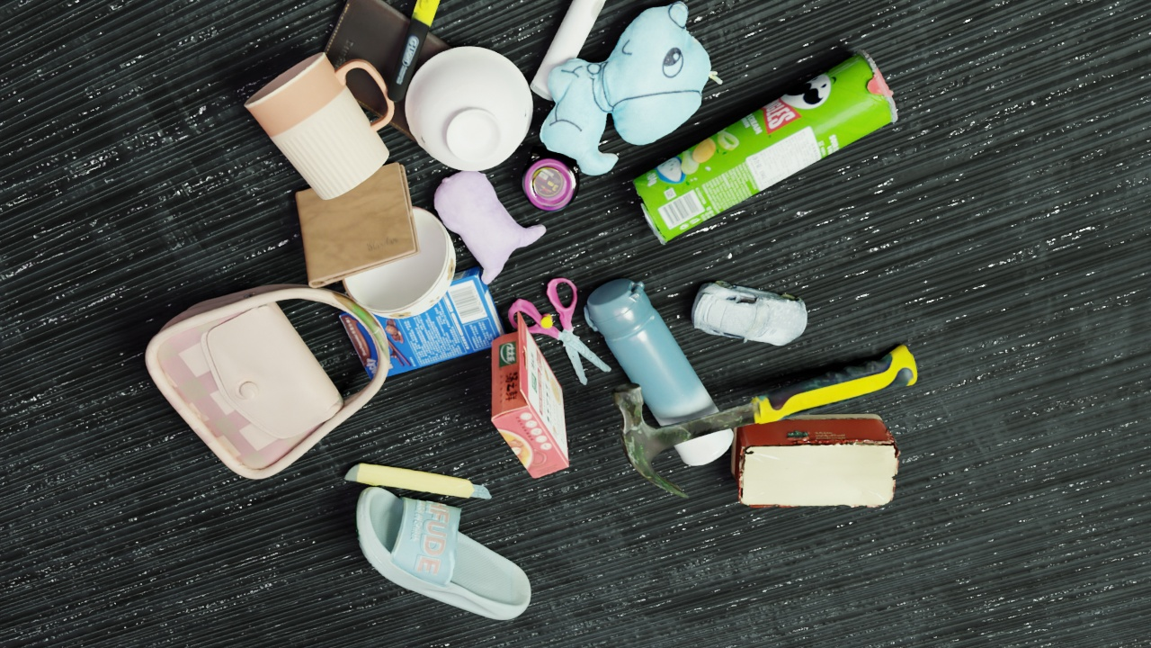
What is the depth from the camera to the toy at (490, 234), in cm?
81.7
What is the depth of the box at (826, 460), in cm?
90.7
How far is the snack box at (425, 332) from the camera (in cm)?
87.6
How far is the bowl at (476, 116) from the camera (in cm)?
74.8
